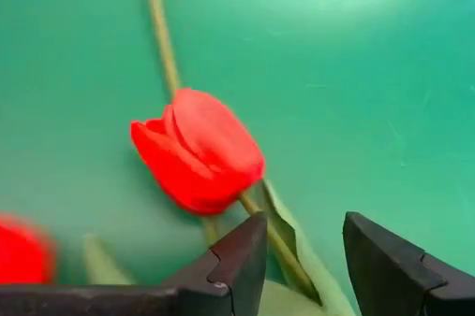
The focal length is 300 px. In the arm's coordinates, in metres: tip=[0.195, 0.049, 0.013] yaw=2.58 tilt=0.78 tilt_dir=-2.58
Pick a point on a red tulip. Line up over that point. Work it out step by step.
Red tulip: pixel (200, 149)
Going straight down, the gripper lands at: (272, 232)
Error right in the image: about -0.035 m
Error up in the image: about 0.027 m
Image right, in the arm's axes = (cos(yaw), sin(yaw)) = (cos(2.58), sin(2.58)) = (-0.846, 0.533)
Image up, in the arm's axes = (-sin(yaw), cos(yaw)) = (-0.533, -0.846)
Move = error right * image right + error up * image up = -0.035 * (-0.846, 0.533) + 0.027 * (-0.533, -0.846) = (0.015, -0.041) m
Goal = tip + move = (0.195, 0.049) + (0.015, -0.041) = (0.210, 0.008) m
Distance to move = sqrt(0.015^2 + (-0.041)^2) = 0.044 m
Lined up before the move (within 0.02 m)? 0.044 >= 0.02, so no
